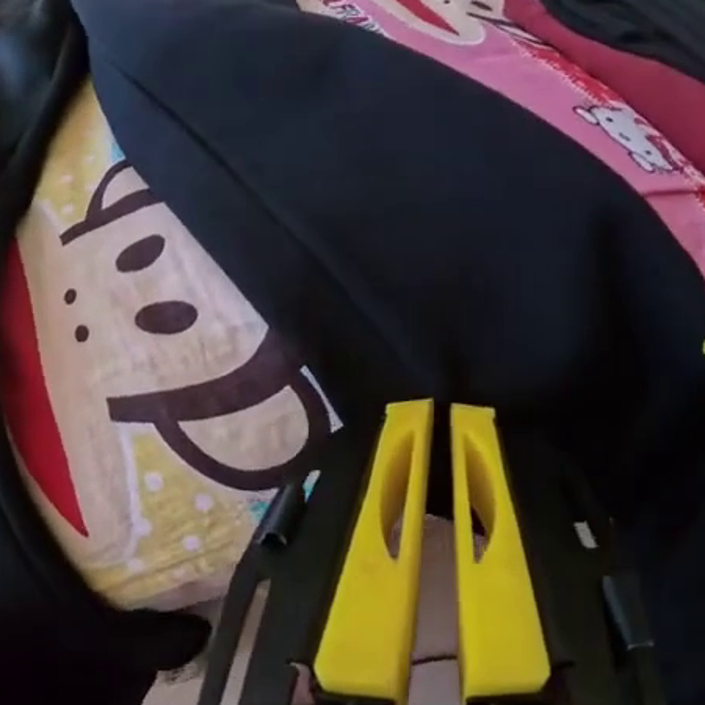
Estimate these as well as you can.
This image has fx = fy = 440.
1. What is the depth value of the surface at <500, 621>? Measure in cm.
Roughly 6.0cm.
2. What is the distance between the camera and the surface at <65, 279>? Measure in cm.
I'd say 19.6cm.
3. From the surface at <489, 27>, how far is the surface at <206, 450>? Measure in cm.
It's about 43.6cm.
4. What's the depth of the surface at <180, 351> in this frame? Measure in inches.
Depth: 7.2in.
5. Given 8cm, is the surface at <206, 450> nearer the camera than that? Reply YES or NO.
NO.
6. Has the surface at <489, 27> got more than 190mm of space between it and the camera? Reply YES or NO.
YES.
